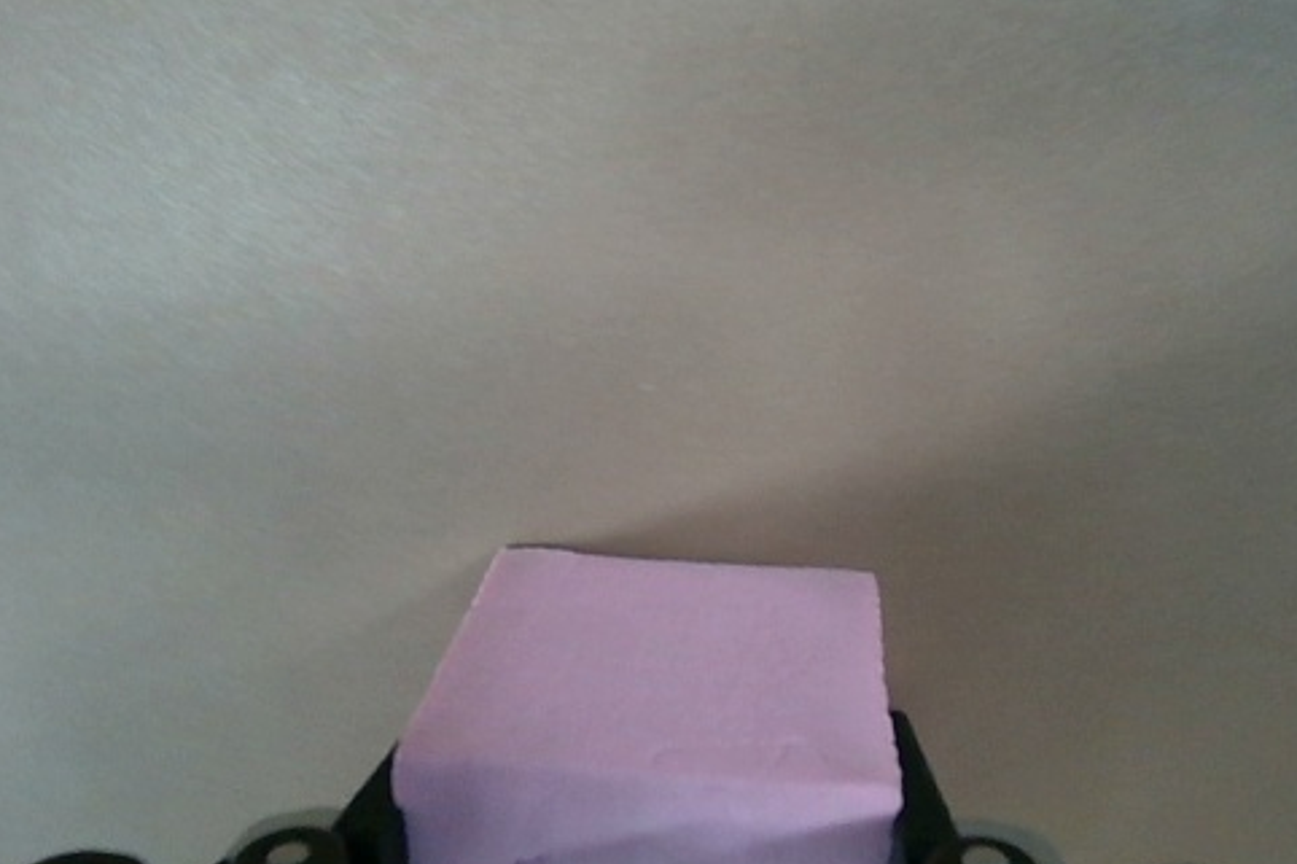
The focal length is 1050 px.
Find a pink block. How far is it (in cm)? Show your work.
Pixel: (647, 773)
Edges: (396, 788), (897, 788)
Apparent span = 897 - 396 = 501 px
True span ≈ 5.9 cm
Depth = focal length · true span / apparent span = 1050 · 5.9 / 501 = 12.4 cm
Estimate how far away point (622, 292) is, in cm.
16.4
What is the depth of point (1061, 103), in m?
0.153
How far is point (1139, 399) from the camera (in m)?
0.165
